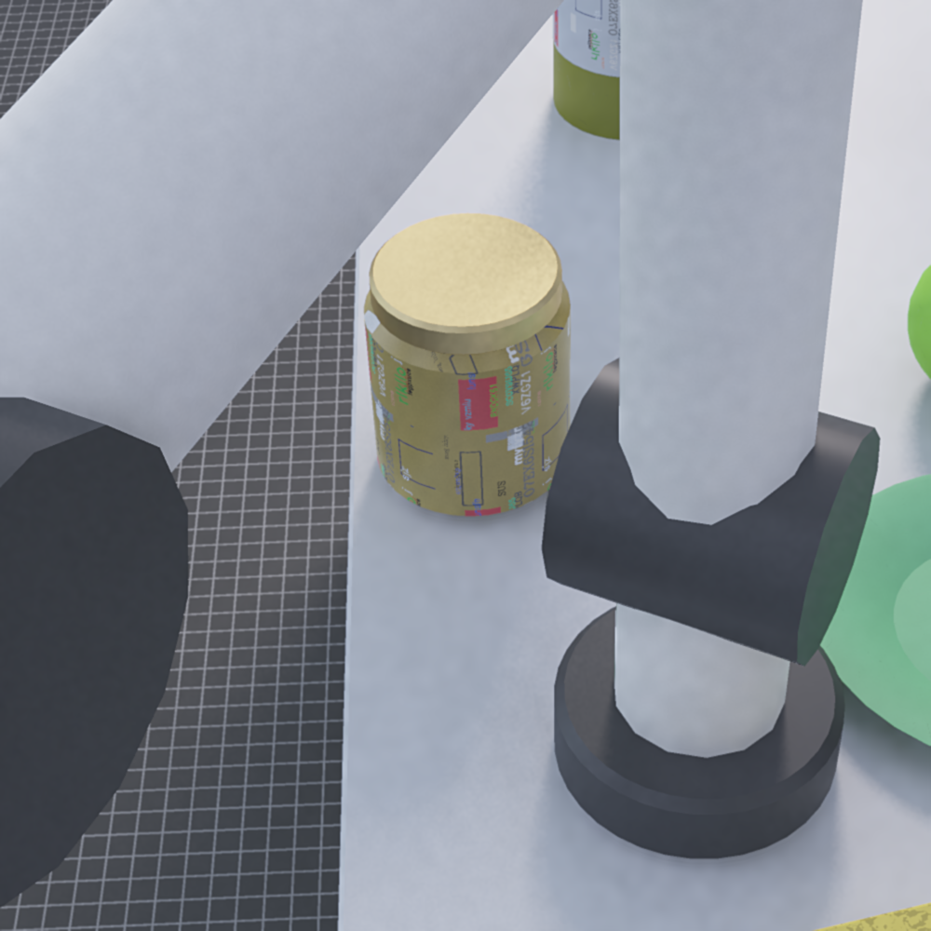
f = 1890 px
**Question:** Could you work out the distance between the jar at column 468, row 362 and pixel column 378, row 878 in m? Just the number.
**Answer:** 0.208

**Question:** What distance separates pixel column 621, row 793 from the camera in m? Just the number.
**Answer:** 0.678

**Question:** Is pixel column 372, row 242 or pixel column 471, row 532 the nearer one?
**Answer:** pixel column 471, row 532

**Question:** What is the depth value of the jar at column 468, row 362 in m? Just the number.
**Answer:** 0.762

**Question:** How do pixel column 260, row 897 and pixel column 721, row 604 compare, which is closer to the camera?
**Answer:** pixel column 721, row 604

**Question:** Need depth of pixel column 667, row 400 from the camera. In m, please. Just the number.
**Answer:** 0.569

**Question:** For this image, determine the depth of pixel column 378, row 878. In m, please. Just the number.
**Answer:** 0.693

